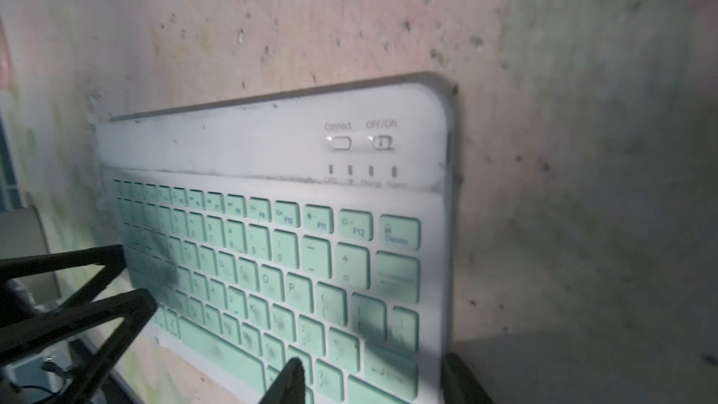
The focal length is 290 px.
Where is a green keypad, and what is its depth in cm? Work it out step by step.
Pixel: (351, 255)
Edges: (351, 245), (351, 286)
Apparent span = 286 - 245 = 41 px
Real span ≈ 1.4 cm
Depth = focal length · real span / apparent span = 290 · 1.4 / 41 = 9.9 cm
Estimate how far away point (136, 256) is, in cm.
20.3
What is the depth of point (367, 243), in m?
0.096
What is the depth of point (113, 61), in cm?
17.9
